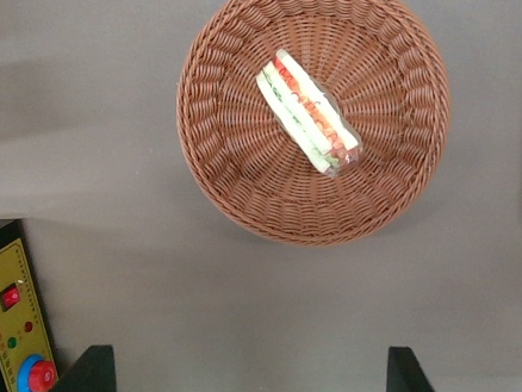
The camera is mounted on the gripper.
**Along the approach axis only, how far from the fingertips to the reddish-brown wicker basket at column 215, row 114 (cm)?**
~40.8 cm

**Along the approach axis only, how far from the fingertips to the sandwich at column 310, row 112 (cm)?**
~31.7 cm

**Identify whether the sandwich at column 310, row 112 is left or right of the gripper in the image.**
right

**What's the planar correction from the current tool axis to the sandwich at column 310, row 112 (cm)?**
3.5 cm right, 9.3 cm up

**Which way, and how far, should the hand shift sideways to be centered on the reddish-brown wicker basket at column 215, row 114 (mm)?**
74 mm left

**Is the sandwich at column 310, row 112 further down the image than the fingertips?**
no

